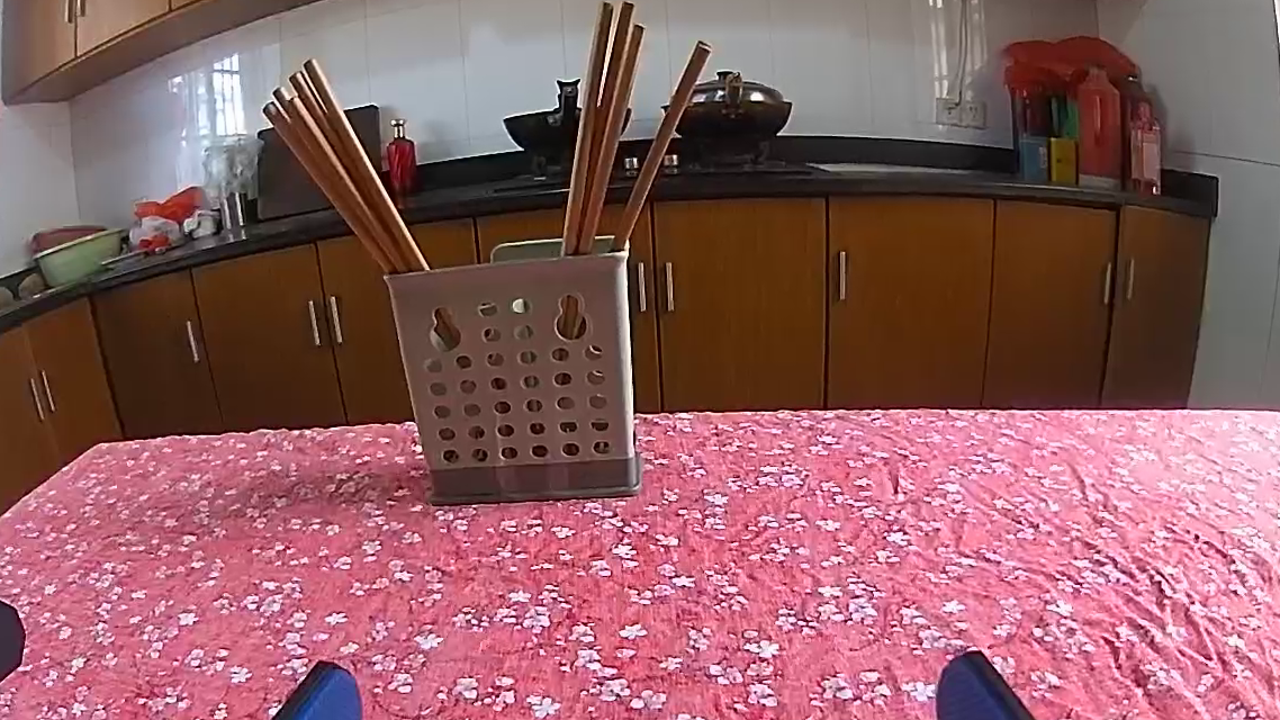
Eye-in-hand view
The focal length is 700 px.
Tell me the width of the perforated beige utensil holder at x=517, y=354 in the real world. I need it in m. The perforated beige utensil holder at x=517, y=354: about 0.127m.
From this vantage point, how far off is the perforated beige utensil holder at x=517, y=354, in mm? Somewhere near 371mm.
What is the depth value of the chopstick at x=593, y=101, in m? 0.299m from the camera.
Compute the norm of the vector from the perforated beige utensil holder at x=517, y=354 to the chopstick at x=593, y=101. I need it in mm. Around 141mm, point to point.
